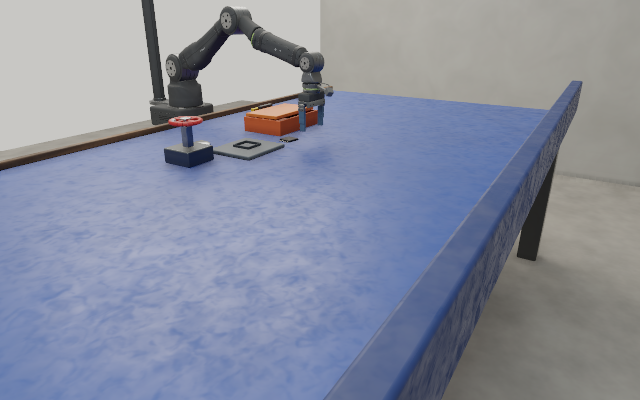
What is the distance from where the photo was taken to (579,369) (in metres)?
1.717

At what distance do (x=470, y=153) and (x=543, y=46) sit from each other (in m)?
2.660

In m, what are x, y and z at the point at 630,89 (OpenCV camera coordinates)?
(2.335, -0.831, 3.426)

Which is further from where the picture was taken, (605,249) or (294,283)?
(605,249)

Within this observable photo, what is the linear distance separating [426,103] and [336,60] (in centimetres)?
236.0

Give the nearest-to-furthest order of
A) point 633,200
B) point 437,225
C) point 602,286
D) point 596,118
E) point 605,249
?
1. point 437,225
2. point 602,286
3. point 605,249
4. point 633,200
5. point 596,118

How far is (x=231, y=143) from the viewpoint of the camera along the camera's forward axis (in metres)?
1.609

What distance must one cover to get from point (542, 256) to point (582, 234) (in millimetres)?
467

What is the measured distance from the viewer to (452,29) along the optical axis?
3950 millimetres

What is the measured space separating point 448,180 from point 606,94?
2.987 meters

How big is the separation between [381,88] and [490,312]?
2.898 meters

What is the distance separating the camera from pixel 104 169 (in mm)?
1377

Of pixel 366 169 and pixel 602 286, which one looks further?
pixel 602 286

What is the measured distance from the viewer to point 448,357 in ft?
1.722

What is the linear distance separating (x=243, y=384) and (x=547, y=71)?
386.9 cm

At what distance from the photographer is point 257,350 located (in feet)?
2.060

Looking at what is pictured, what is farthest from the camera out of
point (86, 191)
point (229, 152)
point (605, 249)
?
point (605, 249)

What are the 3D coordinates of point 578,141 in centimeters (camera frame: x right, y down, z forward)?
(210.8, -47.7, 371.5)

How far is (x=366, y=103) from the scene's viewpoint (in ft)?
8.095

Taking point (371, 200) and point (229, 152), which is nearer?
point (371, 200)

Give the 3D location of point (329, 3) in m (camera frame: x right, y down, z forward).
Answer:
(0.093, -1.926, 4.467)

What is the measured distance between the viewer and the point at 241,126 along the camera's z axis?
1.932 metres

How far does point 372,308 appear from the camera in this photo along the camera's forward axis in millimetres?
720
